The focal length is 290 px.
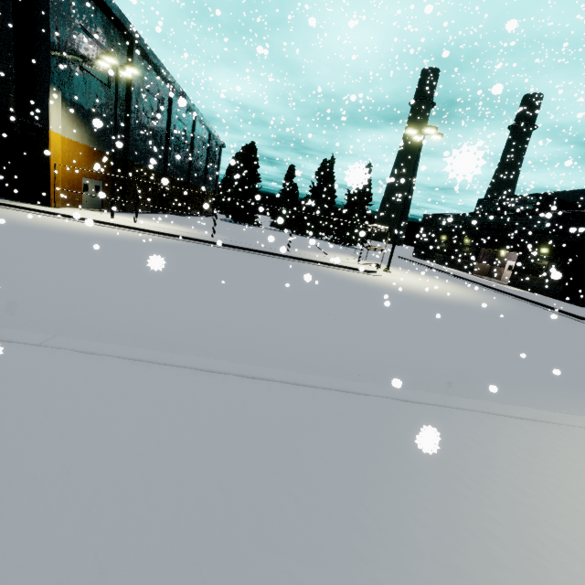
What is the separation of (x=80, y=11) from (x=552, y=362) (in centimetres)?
3373

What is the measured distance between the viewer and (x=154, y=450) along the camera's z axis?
2.78 metres

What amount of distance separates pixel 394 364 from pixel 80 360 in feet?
18.6

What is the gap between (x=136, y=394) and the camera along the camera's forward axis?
3.49 meters

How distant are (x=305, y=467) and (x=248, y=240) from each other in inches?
873

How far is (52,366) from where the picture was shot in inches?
146

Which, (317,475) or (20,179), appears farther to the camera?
(20,179)

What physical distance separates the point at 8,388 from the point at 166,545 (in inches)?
102

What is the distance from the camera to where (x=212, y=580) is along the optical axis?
1.90 metres

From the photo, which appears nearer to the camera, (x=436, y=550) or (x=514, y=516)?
(x=436, y=550)

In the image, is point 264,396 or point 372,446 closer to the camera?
point 372,446

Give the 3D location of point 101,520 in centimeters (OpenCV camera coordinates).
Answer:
(-139, 166, 212)

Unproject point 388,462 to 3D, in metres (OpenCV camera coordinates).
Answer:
(1.04, 1.85, 3.19)

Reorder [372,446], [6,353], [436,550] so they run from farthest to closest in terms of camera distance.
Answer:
[6,353], [372,446], [436,550]

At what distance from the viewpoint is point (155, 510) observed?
2.26 m

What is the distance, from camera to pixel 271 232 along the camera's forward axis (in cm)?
4375

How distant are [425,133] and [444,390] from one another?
20469mm

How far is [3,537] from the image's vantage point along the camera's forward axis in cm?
191

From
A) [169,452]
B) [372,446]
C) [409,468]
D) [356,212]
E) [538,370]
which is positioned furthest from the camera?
[356,212]

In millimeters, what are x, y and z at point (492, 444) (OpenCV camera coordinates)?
(2619, 1996, 3836)

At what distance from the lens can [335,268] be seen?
19453 mm

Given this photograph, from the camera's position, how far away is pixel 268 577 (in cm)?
198

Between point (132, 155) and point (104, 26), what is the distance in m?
9.77
